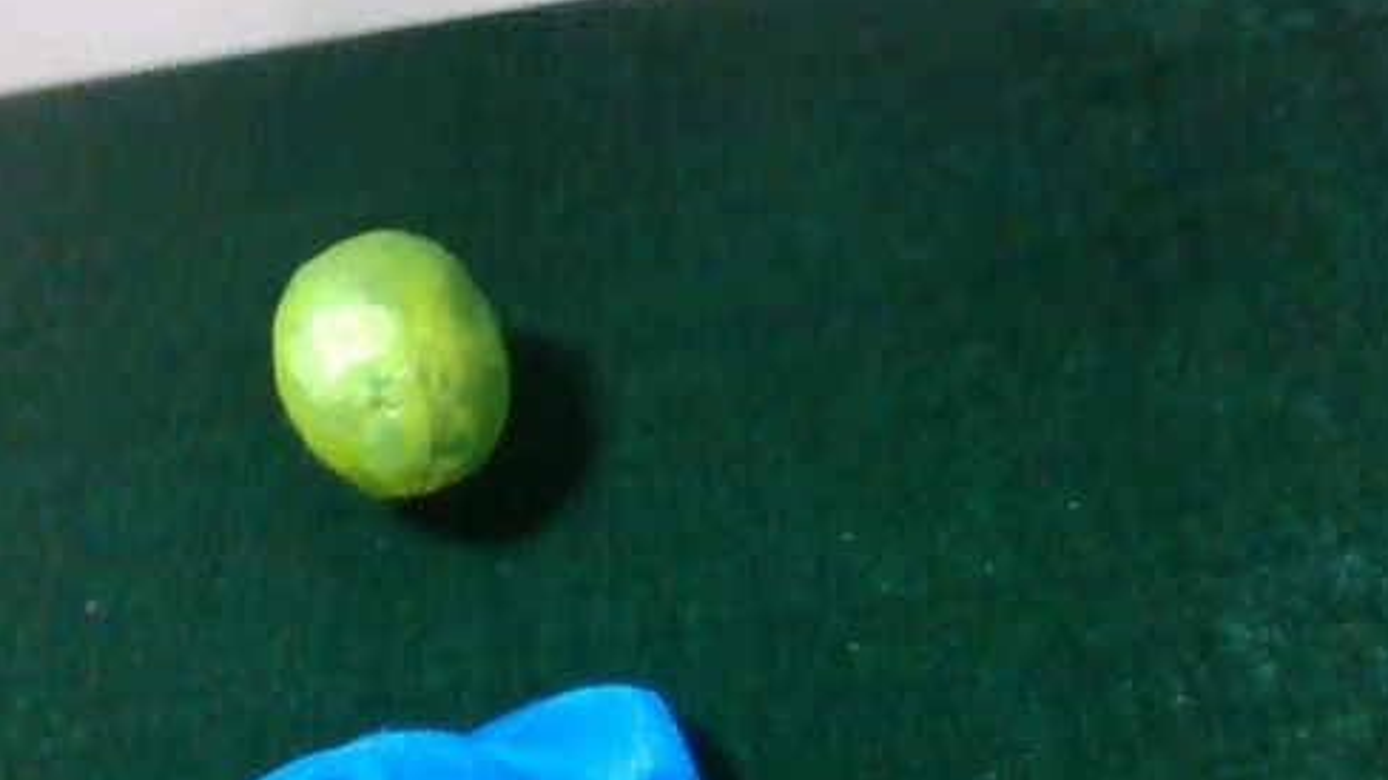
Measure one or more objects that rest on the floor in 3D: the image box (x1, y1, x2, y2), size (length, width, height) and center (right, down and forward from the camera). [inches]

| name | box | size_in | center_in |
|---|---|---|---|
| green lime | [273, 231, 512, 498] | [2.4, 2.4, 2.6] | [-3.2, 0.1, 19.9] |

